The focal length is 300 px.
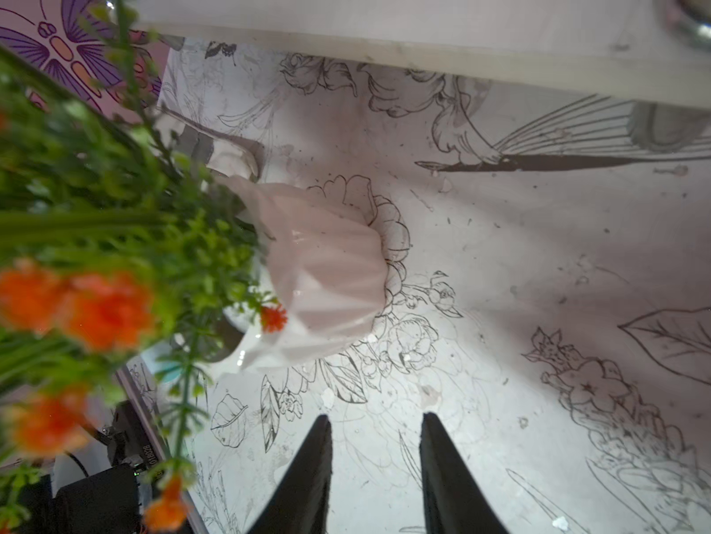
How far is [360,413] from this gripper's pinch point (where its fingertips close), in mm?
93

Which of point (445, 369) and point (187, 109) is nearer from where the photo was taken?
point (445, 369)

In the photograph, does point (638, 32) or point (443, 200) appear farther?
point (443, 200)

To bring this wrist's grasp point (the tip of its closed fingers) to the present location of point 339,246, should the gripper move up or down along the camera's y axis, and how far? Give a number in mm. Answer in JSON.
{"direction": "up", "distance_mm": 58}

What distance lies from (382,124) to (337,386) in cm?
15.6

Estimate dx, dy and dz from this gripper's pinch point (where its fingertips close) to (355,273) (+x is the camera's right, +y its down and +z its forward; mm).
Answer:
(-6, -46, 55)

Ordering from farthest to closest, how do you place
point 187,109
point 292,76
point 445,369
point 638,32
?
1. point 187,109
2. point 292,76
3. point 445,369
4. point 638,32

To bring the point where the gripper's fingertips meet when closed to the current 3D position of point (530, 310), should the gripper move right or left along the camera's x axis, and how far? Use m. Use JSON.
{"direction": "right", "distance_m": 0.072}

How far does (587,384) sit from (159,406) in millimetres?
391

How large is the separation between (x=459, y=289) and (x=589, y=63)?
0.323 feet

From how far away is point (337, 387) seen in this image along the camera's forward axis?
194mm

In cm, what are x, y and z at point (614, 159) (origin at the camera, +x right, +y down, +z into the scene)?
(10.6, -4.0, 11.4)

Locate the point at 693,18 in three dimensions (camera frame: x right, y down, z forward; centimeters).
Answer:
(7.1, -4.8, 5.7)

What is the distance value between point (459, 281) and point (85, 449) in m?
0.49

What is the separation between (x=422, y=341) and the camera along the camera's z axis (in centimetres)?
16.1

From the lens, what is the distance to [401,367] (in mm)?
168

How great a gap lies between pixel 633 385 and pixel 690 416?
17 millimetres

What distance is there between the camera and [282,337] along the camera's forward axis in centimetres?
12.8

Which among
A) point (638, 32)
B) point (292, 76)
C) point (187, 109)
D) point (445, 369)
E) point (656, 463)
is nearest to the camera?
point (638, 32)

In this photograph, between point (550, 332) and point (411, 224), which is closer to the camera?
point (550, 332)

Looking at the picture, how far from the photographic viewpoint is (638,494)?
4.17 inches

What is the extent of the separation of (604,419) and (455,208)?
0.344 feet

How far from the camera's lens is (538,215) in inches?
5.13

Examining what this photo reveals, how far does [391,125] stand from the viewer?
18.0 centimetres

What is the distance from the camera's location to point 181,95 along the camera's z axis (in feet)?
1.16

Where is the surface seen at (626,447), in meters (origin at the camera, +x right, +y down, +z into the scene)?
(0.104, 0.064, 0.109)

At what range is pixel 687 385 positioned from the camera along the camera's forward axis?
99 millimetres
